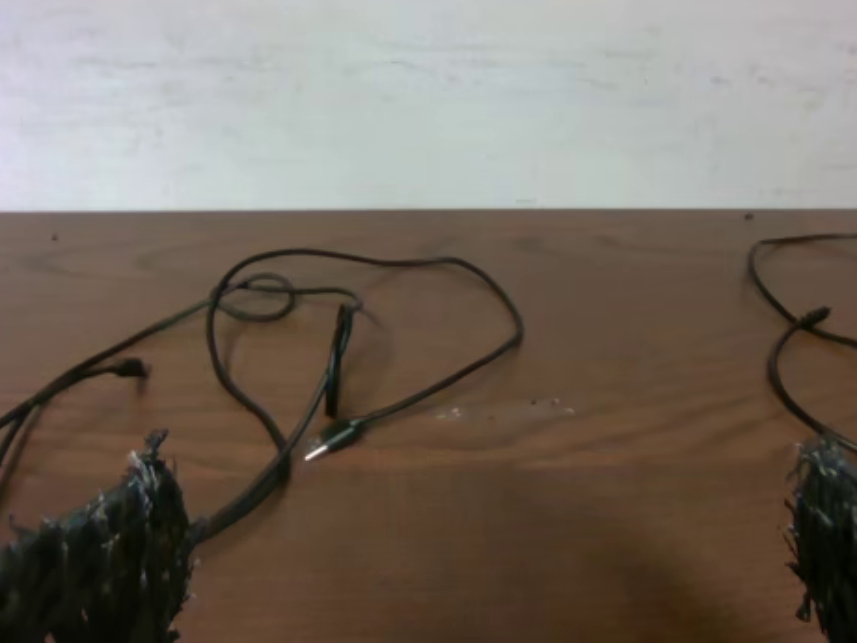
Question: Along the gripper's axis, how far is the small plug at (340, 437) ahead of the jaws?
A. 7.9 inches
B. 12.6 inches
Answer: A. 7.9 inches

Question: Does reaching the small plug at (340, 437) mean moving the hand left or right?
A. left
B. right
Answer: A. left

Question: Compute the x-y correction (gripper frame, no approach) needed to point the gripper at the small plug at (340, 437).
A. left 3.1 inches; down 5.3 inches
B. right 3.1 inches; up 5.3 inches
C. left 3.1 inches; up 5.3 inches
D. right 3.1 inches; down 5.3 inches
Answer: A. left 3.1 inches; down 5.3 inches

